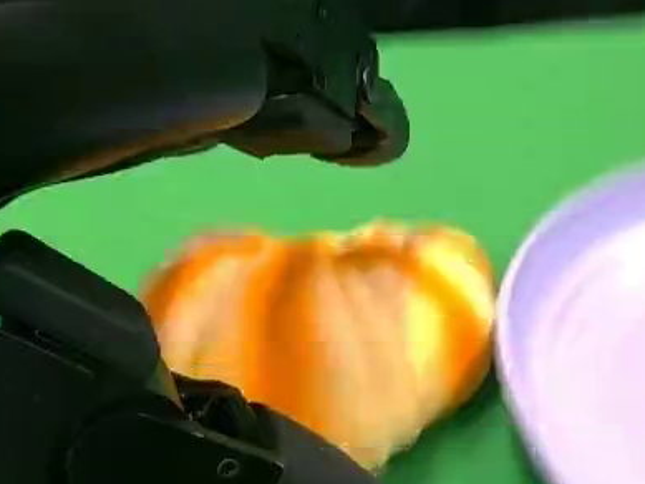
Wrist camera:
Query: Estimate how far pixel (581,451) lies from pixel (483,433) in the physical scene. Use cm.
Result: About 2.5 centimeters apart.
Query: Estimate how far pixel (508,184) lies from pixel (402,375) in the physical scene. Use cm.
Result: About 15.2 centimeters apart.
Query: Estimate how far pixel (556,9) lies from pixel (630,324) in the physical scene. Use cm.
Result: About 70.7 centimeters apart.
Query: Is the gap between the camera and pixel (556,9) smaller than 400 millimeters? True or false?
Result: False
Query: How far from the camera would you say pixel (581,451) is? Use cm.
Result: The camera is 15.5 centimeters from pixel (581,451).
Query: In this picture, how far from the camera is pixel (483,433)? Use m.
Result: It's about 0.170 meters away.
